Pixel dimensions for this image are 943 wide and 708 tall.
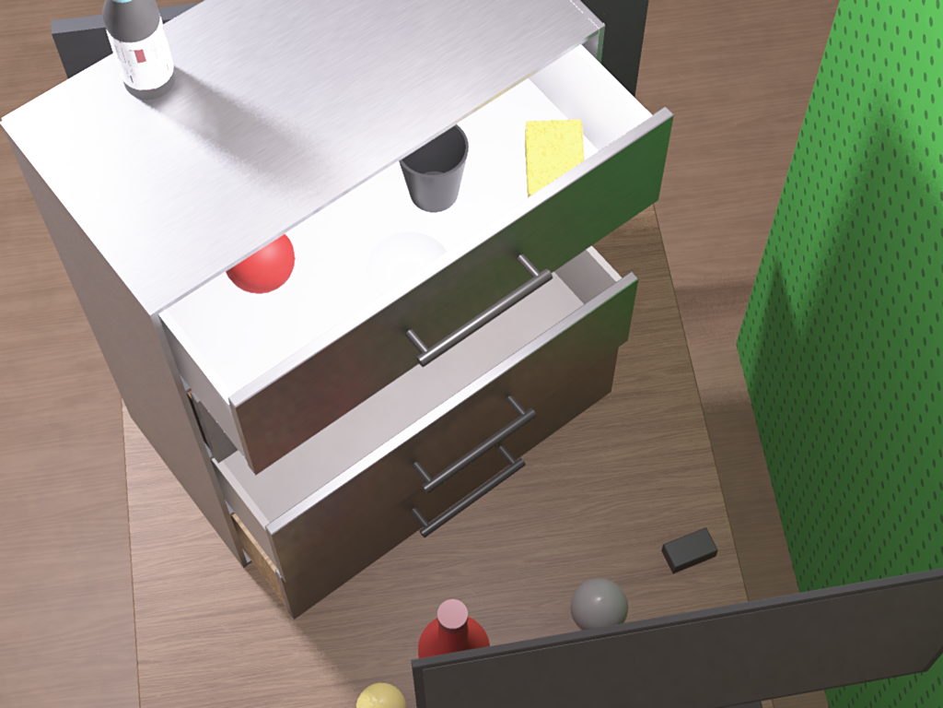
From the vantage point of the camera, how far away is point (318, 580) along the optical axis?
187.4cm

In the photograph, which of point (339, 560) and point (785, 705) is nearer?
point (339, 560)

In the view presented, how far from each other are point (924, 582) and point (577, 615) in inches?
19.17

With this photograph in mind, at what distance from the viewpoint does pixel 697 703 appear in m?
1.757

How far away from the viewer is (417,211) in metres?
1.626

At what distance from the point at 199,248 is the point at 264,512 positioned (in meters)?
0.469

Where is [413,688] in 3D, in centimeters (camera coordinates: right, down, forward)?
(-6.7, 38.5, 189.3)

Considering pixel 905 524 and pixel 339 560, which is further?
pixel 905 524

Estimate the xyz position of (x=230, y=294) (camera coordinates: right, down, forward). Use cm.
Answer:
(-23.2, -5.7, 158.3)

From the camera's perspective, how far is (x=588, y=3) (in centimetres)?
208.2

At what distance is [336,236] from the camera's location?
5.291 feet

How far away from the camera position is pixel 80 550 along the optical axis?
2.613 m

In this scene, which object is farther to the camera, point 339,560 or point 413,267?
point 339,560

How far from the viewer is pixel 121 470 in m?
2.676

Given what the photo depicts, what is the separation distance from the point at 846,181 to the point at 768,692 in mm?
664

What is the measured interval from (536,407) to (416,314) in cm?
47.9

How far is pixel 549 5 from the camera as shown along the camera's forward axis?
1.550m

